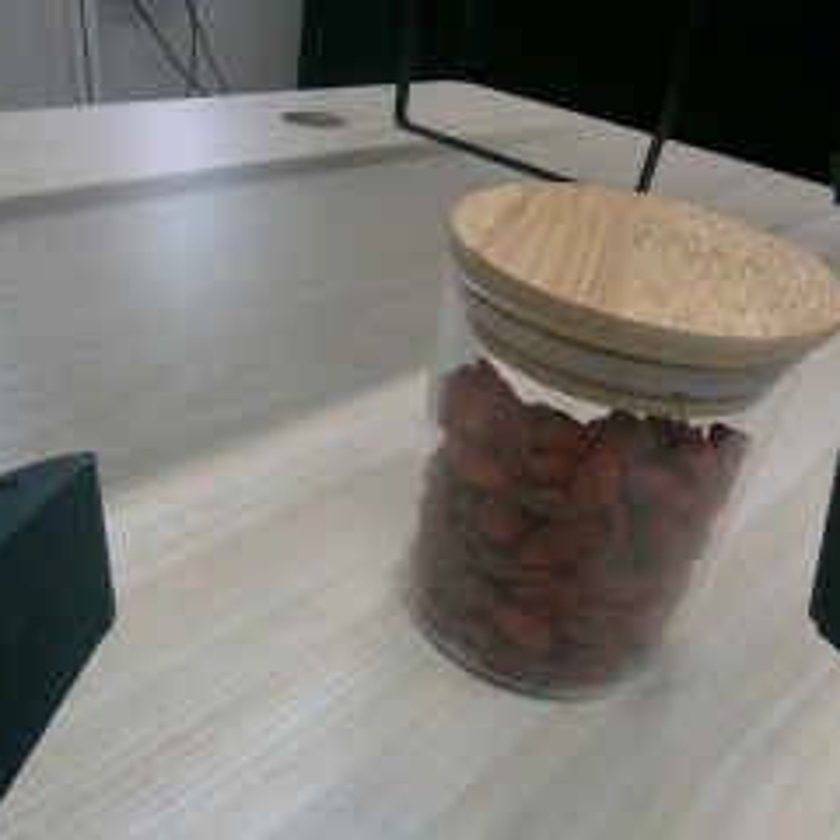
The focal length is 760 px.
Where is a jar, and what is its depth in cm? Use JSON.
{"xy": [635, 309], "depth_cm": 13.8}
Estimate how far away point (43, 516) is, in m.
0.08
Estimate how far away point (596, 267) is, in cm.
15.2
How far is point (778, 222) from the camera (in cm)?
53.4
